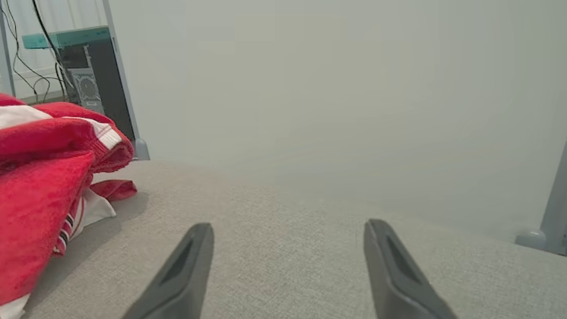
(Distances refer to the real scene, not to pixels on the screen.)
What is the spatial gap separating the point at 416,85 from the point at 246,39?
0.32 m

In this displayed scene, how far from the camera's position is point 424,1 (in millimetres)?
528

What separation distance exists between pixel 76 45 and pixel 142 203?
45.77 inches

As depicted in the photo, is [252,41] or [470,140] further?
[252,41]

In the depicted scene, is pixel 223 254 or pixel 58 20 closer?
pixel 223 254

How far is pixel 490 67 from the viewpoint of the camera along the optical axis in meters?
0.51

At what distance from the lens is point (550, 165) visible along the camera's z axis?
1.626ft

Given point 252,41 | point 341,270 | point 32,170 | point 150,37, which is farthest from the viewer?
point 150,37

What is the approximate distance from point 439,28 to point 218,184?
0.37 metres

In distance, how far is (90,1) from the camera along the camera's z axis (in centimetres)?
218.0

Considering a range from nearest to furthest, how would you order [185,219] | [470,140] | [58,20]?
[185,219]
[470,140]
[58,20]

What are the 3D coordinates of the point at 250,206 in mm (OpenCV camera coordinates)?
(-35, 49, 383)

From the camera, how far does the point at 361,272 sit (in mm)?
266

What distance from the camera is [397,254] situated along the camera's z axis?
0.09 metres

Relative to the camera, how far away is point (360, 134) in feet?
2.09

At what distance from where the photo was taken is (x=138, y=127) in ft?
3.19

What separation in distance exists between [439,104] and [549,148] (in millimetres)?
152

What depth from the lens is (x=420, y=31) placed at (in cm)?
54.1

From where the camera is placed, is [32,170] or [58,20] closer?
[32,170]

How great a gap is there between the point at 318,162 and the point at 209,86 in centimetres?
28.2

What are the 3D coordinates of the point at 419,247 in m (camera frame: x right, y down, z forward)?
(0.109, 0.072, 0.297)

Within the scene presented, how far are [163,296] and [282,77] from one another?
0.64 m

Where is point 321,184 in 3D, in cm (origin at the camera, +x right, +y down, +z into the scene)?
(7.2, 4.8, 71.2)
